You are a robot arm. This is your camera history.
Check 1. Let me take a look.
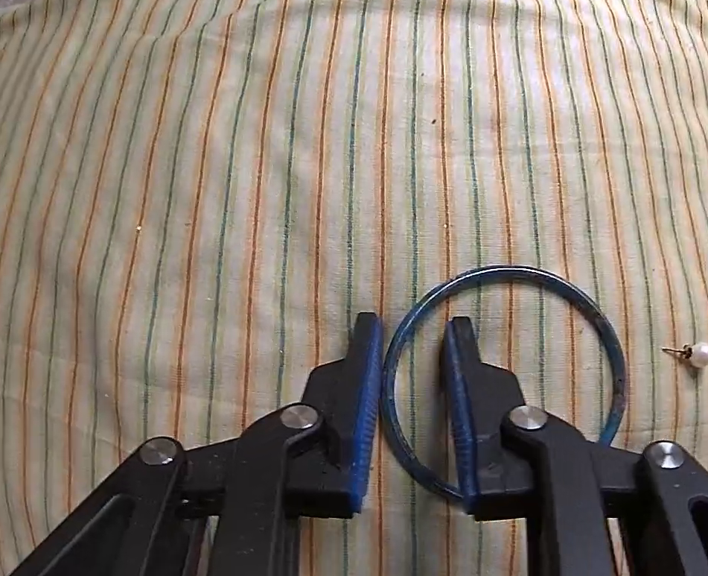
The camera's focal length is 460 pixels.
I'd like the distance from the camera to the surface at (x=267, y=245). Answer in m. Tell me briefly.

Maybe 0.124 m.

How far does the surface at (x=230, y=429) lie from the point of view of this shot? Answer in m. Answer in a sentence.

The surface at (x=230, y=429) sits about 0.114 m away.

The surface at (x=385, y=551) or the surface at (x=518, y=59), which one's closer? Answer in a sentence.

The surface at (x=385, y=551) is the nearer one.

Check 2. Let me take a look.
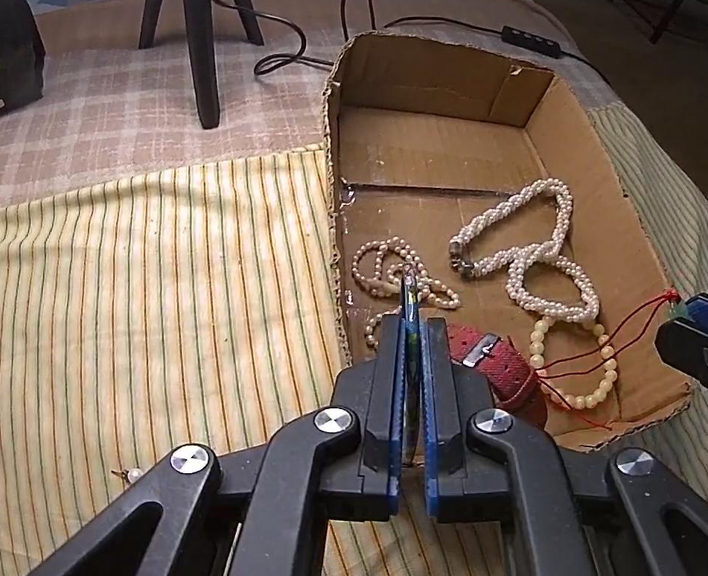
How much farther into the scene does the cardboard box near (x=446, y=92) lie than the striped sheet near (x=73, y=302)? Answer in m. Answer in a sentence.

It's 0.090 m deeper.

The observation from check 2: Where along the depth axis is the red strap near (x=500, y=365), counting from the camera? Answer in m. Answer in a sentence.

It's about 0.171 m away.

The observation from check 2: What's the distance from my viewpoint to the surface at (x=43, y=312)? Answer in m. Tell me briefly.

Around 0.211 m.

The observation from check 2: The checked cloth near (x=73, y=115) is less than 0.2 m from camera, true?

No

